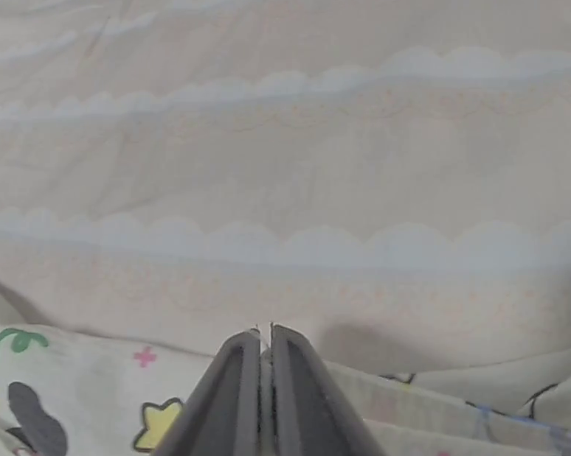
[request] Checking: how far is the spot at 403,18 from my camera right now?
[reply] I'd say 15.8 cm.
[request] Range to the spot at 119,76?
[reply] It's roughly 20.1 cm from the lens.
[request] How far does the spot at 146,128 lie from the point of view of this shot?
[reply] Somewhere near 17.7 cm.
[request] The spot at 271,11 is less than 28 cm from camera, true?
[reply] Yes.
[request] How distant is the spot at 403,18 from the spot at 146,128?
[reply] Straight line: 13.7 cm.
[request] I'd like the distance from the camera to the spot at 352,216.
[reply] It's about 13.2 cm away.
